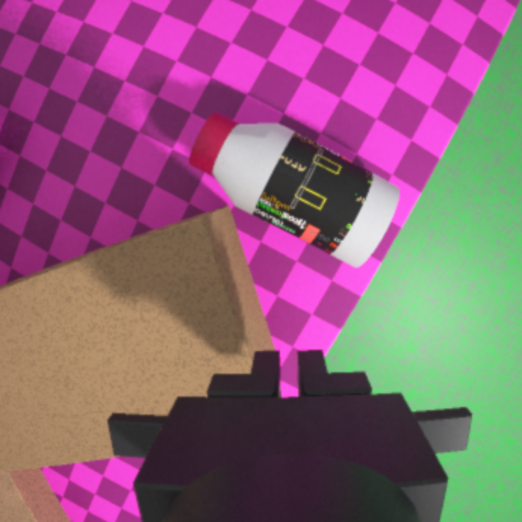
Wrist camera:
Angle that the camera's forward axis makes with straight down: 11°
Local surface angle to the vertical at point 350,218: 84°
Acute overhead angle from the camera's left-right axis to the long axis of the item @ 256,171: 27°
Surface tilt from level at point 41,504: 90°
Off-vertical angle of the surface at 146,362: 90°
